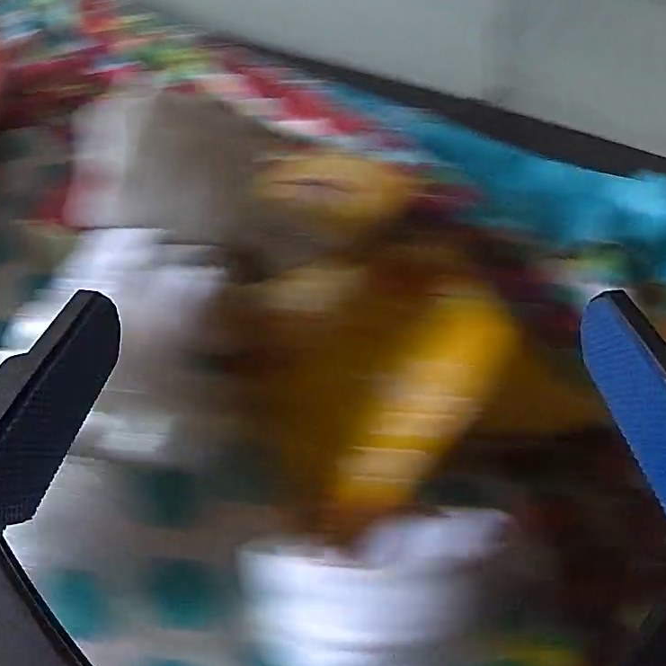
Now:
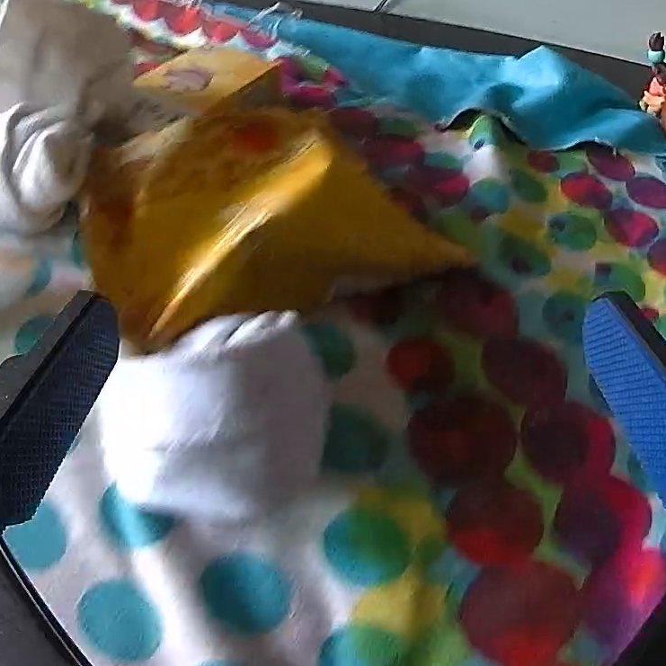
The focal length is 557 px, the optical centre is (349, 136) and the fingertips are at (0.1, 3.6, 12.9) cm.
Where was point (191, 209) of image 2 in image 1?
[351, 375]
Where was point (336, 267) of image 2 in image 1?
[492, 438]
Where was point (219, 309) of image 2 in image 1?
[399, 501]
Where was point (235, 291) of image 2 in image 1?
[414, 481]
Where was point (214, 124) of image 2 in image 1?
[362, 264]
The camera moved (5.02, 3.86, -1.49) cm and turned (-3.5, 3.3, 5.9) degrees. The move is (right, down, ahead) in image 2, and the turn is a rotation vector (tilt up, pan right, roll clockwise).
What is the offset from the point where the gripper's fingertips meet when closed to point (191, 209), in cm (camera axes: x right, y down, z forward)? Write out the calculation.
In image 1: (351, 375)
Lens distortion: significant, but it mostly cancels in the depth
With the camera's turn undone = (351, 375) rotated by (3.5, -3.3, -5.9) degrees = (342, 336)
Disparity in x = 342 - 191 = 151 px
Pixels from centre = 342 - 349 = -7 px
Depth = (focal length × move right - pixels from centre × move ahead) / disparity = (557 × 5.02 - (-7) × (-1.49)) / 151 = (2796.14 - 10.43) / 151 = 2785.71 / 151 = 18.4 cm
Right of the camera ≈ -5.4 cm
Down from the camera ≈ 2.5 cm
Offset = (right, down, depth) - fingertips = (-5.4, 2.5, 18.4) - (0.1, 3.6, 12.9) = (-5.5, -1.1, 5.5) cm
Between the fingers? no
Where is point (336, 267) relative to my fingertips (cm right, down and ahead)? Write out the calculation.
In image 1: (492, 438)
Lens distortion: too large to triangulate
Estimated depth ≈ 17.6 cm
Right of the camera = (x - centre x) × depth / focal length = (336 - 349) × 17.6 / 557 = -0.4 cm
Down from the camera = (y - centre y) × depth / focal length = (267 - 136) × 17.6 / 557 = 4.1 cm
Offset = (right, down, depth) - fingertips = (-0.4, 4.1, 17.6) - (0.1, 3.6, 12.9) = (-0.5, 0.5, 4.7) cm
Between the fingers? no
